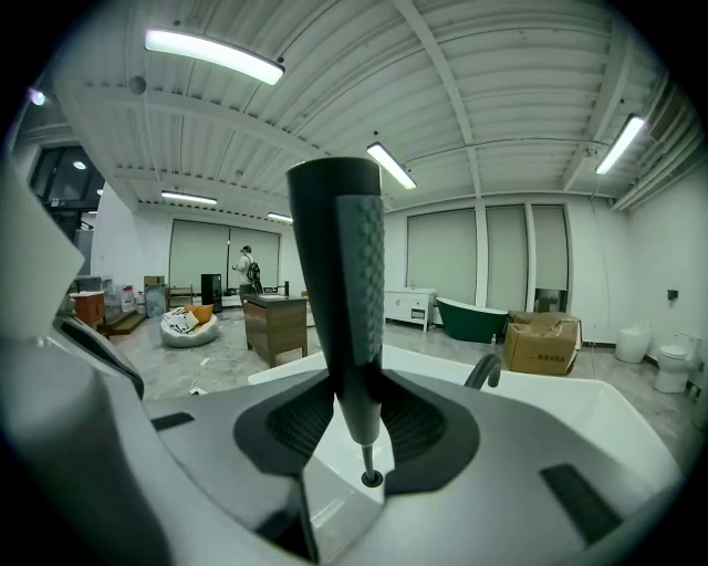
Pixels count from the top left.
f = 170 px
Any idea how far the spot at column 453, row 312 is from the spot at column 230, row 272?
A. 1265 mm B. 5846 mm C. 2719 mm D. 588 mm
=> B.
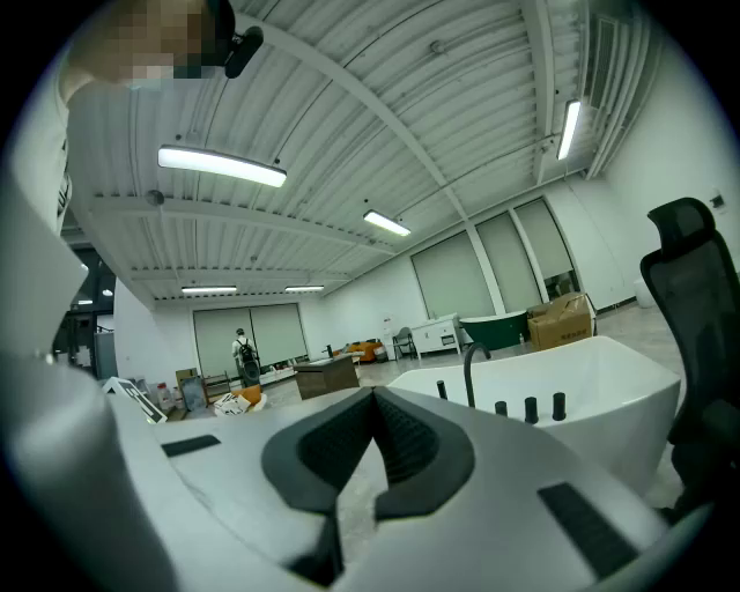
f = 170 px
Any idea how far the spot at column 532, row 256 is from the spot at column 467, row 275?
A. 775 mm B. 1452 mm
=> B.
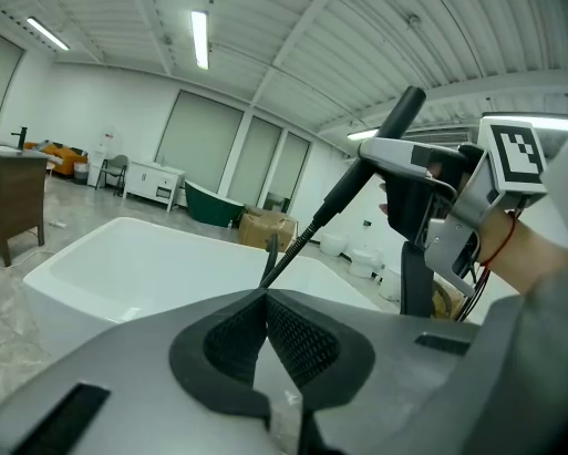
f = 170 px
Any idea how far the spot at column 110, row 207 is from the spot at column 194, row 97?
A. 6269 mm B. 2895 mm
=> B.
